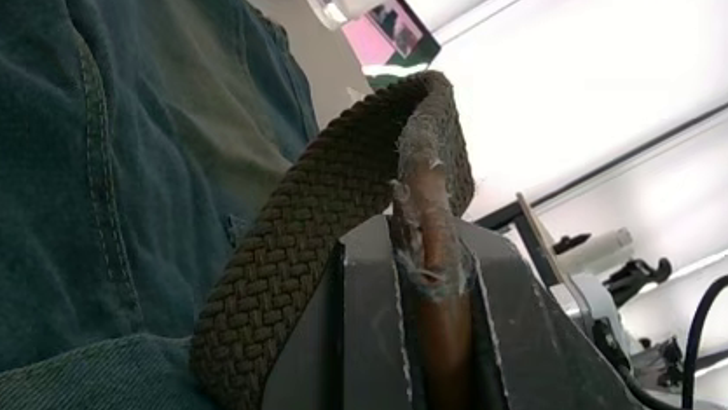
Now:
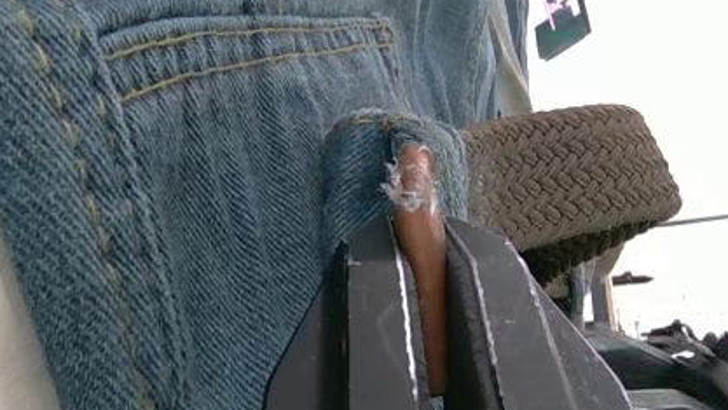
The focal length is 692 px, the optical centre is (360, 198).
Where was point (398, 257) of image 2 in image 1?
on the gripper
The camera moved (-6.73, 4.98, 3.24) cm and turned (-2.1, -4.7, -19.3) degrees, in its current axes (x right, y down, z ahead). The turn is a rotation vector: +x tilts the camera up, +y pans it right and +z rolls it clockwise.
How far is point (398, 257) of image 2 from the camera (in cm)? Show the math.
In image 1: it moves with the camera, so can't triangulate
Depth by eye: about 8.1 cm
